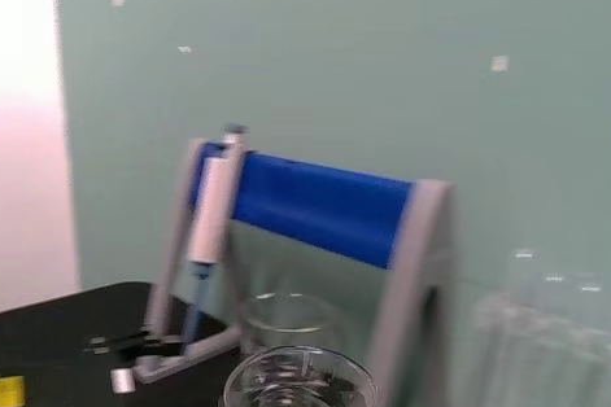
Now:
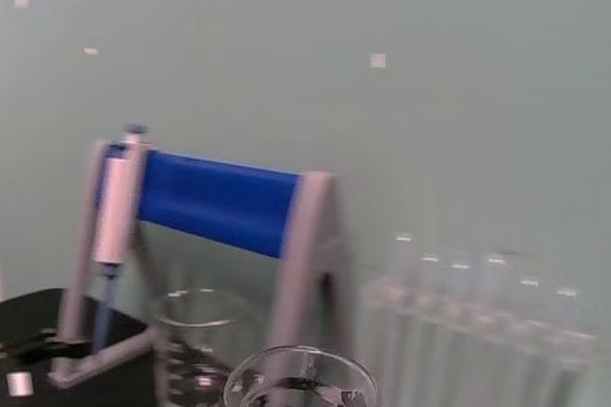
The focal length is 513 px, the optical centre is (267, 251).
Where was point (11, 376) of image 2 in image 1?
[114, 373]
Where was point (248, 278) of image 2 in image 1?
[336, 284]
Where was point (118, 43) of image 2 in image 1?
[214, 42]
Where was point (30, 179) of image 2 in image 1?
[115, 174]
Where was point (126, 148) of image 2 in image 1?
[226, 148]
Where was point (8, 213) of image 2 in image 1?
[91, 206]
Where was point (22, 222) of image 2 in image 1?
[105, 215]
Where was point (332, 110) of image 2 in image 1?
[443, 116]
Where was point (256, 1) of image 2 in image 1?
[365, 1]
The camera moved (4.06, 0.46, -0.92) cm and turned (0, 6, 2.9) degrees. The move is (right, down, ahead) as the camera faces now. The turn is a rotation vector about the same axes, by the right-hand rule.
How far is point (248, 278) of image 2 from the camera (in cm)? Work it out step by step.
Same point in image 1: (336, 284)
Lens distortion: small
Without the rotation = (336, 284) rotated by (0, -6, -2.9) degrees = (283, 282)
Shift in x = 283 − 248 = 35 px
Pixels from centre = 283 − 267 = 16 px
Depth = (focal length × move right − pixels from centre × move ahead) ÷ shift = (513 × 4.06 − 16 × (-0.92)) ÷ 35 = (2082.78 − (-14.72)) ÷ 35 = 2097.5 ÷ 35 = 59.9 cm
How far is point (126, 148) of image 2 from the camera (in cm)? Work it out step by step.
Same point in image 1: (226, 148)
Lens distortion: small
Without the rotation = (226, 148) rotated by (0, -6, -2.9) degrees = (166, 150)
Shift in x = 166 − 126 = 40 px
Pixels from centre = 166 − 267 = -101 px
Depth = (focal length × move right − pixels from centre × move ahead) ÷ shift = (513 × 4.06 − (-101) × (-0.92)) ÷ 40 = (2082.78 − 92.92) ÷ 40 = 1989.86 ÷ 40 = 49.7 cm
